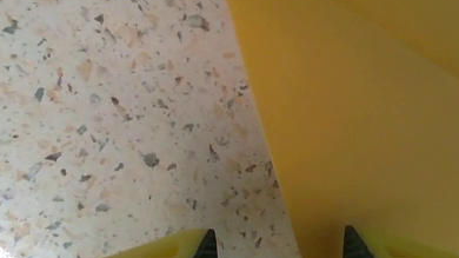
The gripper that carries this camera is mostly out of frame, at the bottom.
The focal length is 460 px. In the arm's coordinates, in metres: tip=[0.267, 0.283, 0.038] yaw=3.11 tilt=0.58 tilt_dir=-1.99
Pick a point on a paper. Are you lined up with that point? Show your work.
Paper: at (367, 112)
Spot straight below the gripper: (255, 221)
Gap right in the image ≈ 0.027 m
Gap up in the image ≈ 0.028 m
Image right, in the arm's axes = (cos(yaw), sin(yaw)) = (cos(3.11), sin(3.11)) = (-1.000, 0.032)
Image up, in the arm's axes = (-sin(yaw), cos(yaw)) = (-0.032, -1.000)
Move = gap right × image right + gap up × image up = 0.027 × (-1.000, 0.032) + 0.028 × (-0.032, -1.000) = (-0.028, -0.027) m
Target = tip + move = (0.267, 0.283) + (-0.028, -0.027) = (0.239, 0.256) m
Distance to move = √((-0.028)² + (-0.027)²) = 0.039 m
Lined up (within 0.02 m)? 0.039 ≥ 0.02, so no
